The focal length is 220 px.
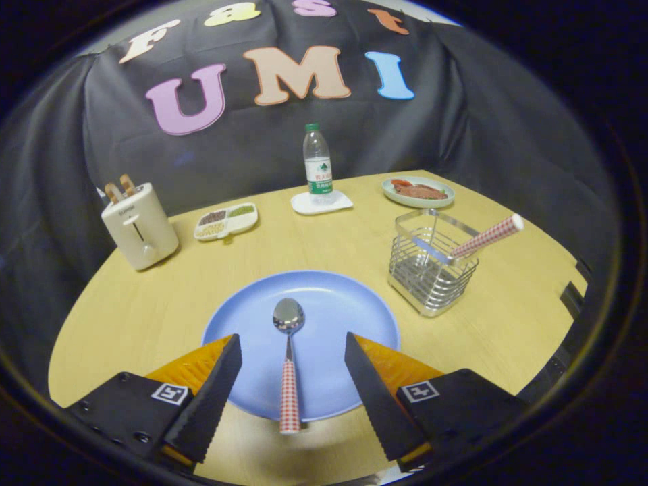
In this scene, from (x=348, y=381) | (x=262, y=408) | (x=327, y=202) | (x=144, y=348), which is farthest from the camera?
(x=327, y=202)

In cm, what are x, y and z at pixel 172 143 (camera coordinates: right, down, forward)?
(-50.8, -41.1, 55.7)

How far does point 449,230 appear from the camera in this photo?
0.400 m

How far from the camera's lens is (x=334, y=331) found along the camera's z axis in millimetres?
224

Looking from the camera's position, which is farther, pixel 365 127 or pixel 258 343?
pixel 365 127

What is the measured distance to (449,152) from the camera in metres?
0.796

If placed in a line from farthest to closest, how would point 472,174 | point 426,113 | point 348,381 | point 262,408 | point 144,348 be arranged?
1. point 472,174
2. point 426,113
3. point 144,348
4. point 348,381
5. point 262,408

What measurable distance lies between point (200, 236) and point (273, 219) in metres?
0.179

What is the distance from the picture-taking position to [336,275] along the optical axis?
0.278 metres

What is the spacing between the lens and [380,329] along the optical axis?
0.217 m

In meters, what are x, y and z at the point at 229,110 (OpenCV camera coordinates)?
(-0.294, -0.515, 0.557)

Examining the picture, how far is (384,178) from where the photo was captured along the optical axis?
73.4cm

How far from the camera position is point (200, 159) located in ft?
2.061

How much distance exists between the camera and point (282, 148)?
27.12 inches

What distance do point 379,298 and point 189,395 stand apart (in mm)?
221

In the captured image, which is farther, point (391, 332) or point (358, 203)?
point (358, 203)

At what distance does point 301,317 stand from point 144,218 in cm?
37.5

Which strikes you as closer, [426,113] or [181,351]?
[181,351]

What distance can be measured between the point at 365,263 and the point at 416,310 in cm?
12.1

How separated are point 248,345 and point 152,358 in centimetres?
14.3

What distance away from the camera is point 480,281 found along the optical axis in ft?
0.883

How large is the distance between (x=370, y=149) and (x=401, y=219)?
25.06 inches

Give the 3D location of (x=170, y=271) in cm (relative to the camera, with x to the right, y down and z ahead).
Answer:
(-29.7, 6.1, 35.2)
